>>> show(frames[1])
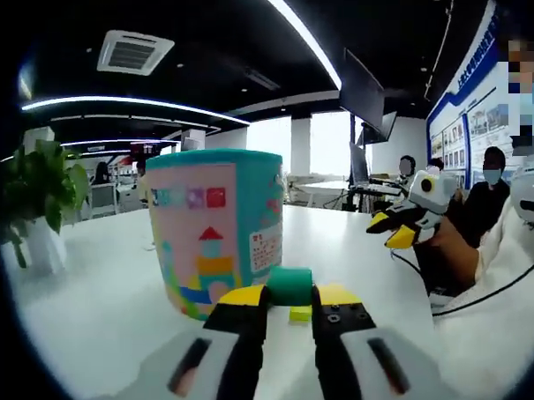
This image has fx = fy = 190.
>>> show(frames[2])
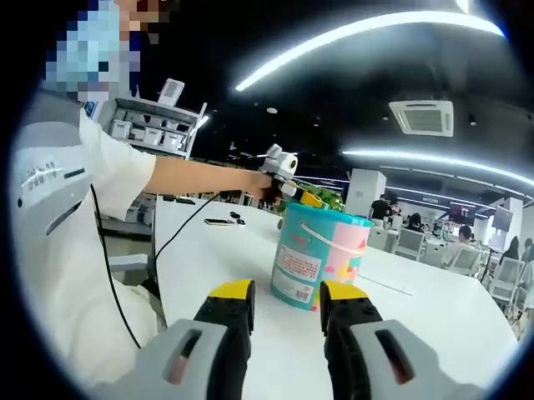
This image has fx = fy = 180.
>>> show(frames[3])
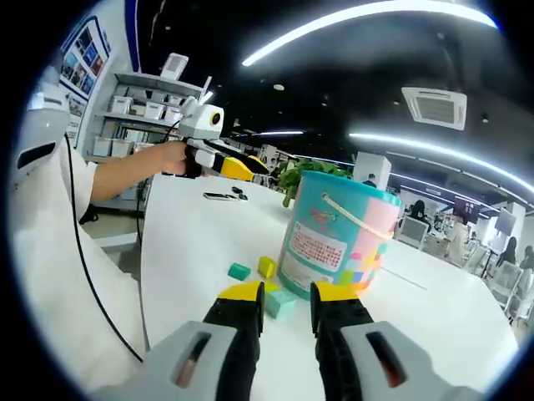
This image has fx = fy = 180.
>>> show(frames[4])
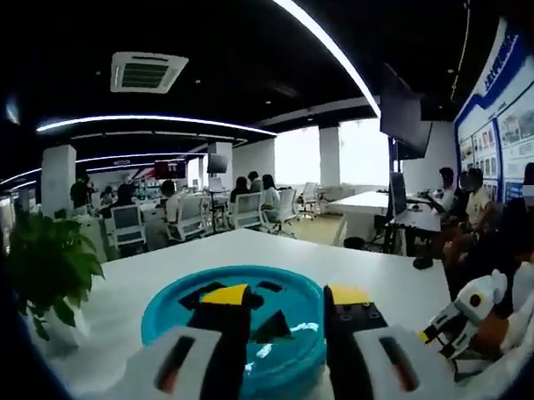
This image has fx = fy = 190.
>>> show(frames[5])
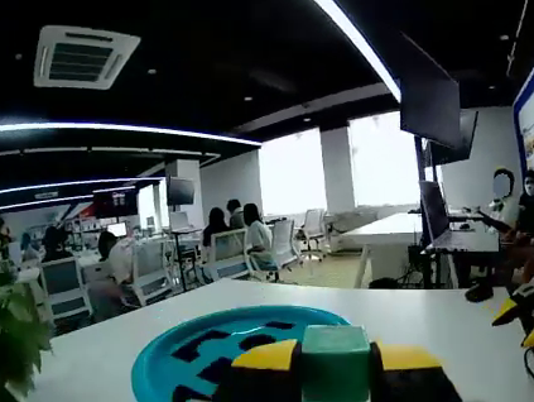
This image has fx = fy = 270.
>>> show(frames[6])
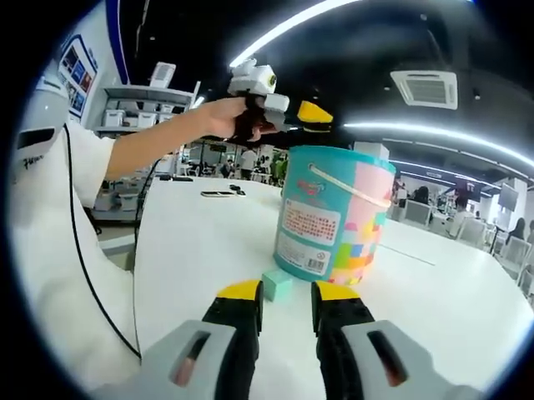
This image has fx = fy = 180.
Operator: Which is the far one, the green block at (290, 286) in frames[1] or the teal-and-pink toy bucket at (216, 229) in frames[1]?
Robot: teal-and-pink toy bucket
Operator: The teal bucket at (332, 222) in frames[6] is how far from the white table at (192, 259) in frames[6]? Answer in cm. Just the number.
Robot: 23
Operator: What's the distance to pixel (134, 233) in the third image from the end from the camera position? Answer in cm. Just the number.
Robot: 200
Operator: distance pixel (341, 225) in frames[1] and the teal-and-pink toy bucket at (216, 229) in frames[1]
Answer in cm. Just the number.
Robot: 52
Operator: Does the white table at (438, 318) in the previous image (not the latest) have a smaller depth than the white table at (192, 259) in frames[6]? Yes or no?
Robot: No
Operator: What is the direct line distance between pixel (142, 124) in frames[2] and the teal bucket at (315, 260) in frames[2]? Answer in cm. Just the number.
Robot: 392
